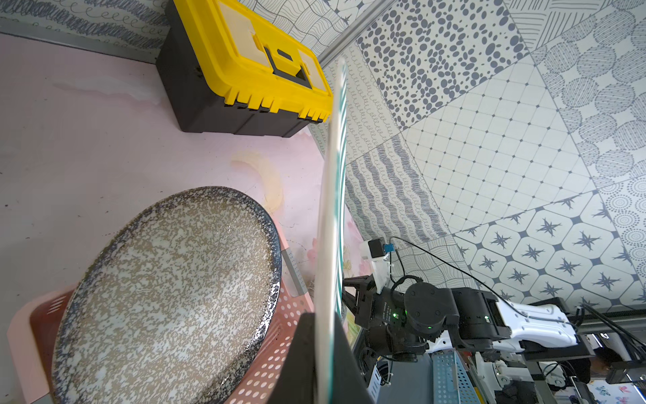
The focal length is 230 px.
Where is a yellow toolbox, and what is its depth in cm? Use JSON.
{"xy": [245, 83], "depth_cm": 35.6}
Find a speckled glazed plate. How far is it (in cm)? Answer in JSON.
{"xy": [164, 324], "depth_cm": 24.8}
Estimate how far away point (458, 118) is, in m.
0.657
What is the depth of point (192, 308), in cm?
27.5
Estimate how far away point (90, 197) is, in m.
0.288
